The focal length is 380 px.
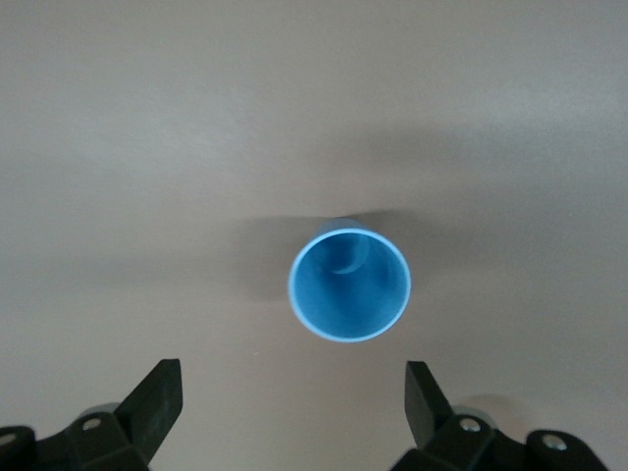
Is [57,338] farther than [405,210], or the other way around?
[57,338]

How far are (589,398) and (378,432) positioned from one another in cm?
22.9

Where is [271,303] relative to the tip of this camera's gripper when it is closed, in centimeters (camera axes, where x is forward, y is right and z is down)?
(21.2, -3.5, 0.1)

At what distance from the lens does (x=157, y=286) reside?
1.214 ft

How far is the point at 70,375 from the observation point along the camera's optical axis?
39.4 centimetres

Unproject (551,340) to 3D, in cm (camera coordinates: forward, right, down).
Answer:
(38.7, 24.1, 10.3)

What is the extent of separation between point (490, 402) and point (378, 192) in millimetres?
261

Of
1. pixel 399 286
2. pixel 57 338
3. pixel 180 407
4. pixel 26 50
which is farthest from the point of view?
pixel 57 338

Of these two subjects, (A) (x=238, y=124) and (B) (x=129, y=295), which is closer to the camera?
(A) (x=238, y=124)

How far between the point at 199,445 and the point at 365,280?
0.269m

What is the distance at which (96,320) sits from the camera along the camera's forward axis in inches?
14.91

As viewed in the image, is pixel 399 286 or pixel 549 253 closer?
pixel 399 286

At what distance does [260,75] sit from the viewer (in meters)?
0.323

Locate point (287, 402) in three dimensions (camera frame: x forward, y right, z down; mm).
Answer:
(405, -32, 174)

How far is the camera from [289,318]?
38.0 centimetres

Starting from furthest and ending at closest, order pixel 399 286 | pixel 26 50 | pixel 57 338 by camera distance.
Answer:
pixel 57 338, pixel 26 50, pixel 399 286

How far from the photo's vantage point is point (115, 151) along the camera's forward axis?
13.29 inches

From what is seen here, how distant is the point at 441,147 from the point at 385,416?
0.285 meters

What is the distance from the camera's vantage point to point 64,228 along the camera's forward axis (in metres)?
0.355

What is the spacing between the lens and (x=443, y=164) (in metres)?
0.342

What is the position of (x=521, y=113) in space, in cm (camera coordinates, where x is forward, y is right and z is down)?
(33.1, 18.0, -11.1)

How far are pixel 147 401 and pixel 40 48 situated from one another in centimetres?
33.7

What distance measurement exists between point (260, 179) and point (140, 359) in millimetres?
226

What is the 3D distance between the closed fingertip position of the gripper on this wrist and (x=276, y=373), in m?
0.246

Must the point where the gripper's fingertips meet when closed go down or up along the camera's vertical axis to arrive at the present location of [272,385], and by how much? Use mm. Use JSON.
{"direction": "down", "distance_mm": 91}

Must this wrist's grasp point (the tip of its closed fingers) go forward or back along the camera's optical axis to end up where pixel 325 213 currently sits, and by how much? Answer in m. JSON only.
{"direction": "forward", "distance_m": 0.189}

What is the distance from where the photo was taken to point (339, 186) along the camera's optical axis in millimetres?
347
